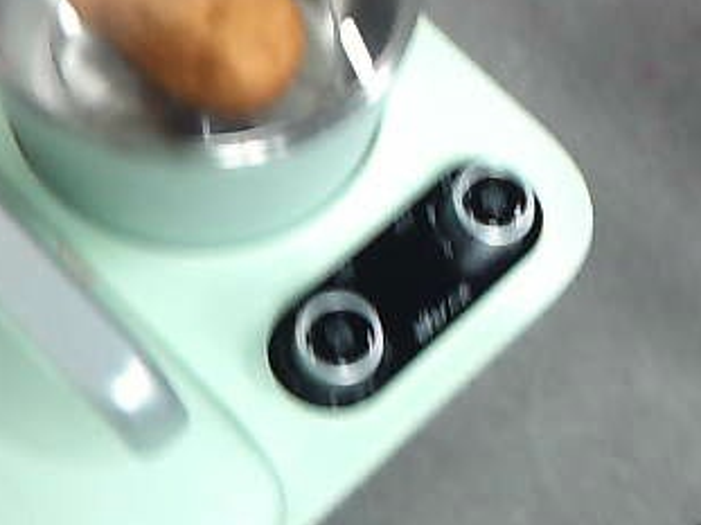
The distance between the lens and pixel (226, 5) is 34.0 centimetres.
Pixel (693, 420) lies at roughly 46.3 centimetres from the camera.
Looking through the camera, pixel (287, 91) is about 36.0 centimetres away.
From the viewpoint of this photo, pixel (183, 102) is 36.5 centimetres away.
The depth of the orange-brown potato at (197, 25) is 34.1 centimetres.
